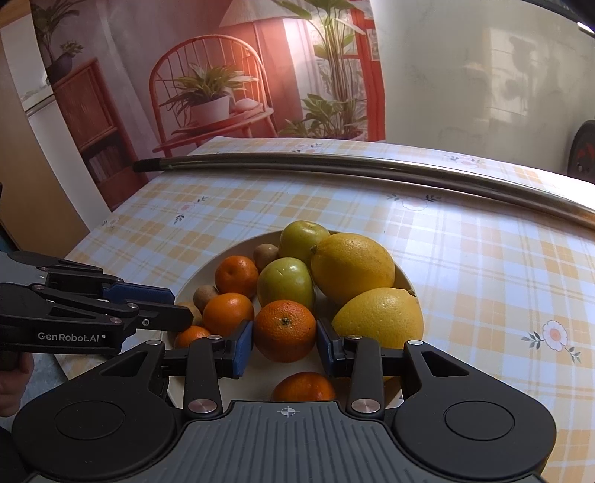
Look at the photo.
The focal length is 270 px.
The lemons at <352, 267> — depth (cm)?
17.9

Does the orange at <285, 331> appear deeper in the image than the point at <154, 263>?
No.

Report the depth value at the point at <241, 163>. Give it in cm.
43.8

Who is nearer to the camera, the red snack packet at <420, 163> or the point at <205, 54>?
Not in view.

